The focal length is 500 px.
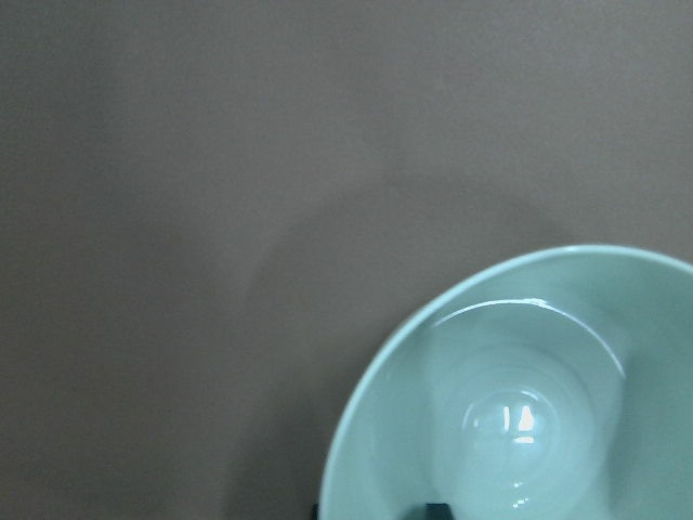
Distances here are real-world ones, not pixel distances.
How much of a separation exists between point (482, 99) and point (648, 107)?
0.05m

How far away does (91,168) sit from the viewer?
139mm

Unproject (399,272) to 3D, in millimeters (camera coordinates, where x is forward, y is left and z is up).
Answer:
(151, -16, -3)

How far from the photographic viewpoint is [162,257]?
0.14 meters

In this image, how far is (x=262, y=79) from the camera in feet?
0.47

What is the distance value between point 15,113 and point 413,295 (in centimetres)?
12.2

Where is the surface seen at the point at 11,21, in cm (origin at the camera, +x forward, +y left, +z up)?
(13.5, 9.0, 6.5)

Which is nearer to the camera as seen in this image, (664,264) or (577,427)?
(664,264)

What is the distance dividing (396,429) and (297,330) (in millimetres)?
42

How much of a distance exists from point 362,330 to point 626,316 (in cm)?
7.6

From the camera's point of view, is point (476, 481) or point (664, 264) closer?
point (664, 264)

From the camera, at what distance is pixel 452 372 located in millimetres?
151

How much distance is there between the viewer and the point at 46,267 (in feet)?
0.46

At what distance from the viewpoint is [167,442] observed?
14.8 centimetres

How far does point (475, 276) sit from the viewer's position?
0.15 meters

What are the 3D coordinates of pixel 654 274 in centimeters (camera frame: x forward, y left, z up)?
(13.5, -8.3, -0.3)

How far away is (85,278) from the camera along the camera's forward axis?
141 millimetres

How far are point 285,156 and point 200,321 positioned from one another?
54mm

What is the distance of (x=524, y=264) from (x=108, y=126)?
0.12 m

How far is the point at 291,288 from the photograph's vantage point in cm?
14.9
